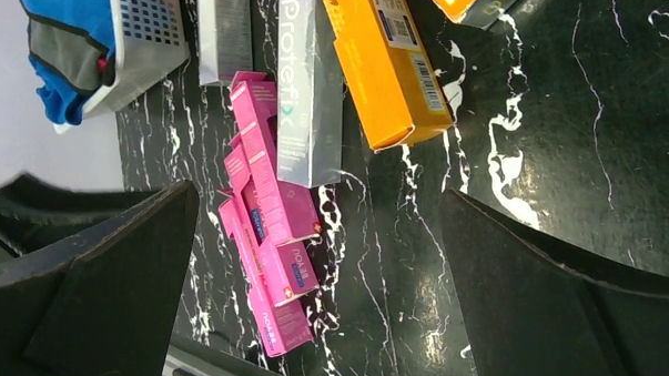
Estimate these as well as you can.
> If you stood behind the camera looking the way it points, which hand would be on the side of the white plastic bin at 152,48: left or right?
Left
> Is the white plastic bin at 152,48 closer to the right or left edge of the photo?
Left
